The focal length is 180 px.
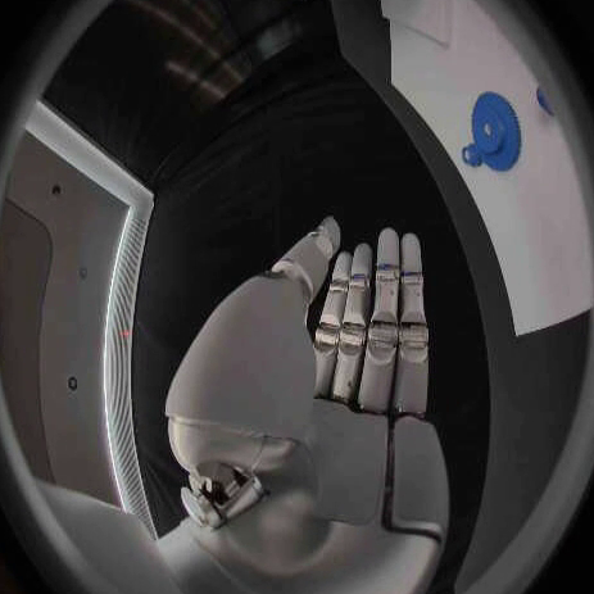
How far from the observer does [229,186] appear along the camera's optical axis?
2.628 feet

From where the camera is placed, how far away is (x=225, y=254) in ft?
2.42

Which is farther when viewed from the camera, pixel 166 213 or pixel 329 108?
pixel 166 213

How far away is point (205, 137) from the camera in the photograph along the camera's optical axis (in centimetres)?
95.3

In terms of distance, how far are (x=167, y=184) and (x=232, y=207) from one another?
99.6cm

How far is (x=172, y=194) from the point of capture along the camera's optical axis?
106.7cm

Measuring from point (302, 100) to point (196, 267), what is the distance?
88.9 cm

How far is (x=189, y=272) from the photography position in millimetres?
827

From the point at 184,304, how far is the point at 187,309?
4.6 cm

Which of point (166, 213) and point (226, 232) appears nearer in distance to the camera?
point (226, 232)

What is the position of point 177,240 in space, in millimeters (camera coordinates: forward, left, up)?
(925, 737, 280)

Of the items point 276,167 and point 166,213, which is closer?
point 276,167

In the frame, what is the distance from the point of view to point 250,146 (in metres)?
0.79

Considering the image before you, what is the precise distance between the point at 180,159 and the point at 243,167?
759 mm

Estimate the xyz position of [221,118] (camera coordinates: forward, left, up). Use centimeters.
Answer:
(87.3, 49.6, 94.2)

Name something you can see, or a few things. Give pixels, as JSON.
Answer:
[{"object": "gear", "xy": [497, 117]}]

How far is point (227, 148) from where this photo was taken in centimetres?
86.6

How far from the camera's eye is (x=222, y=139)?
90.8 centimetres
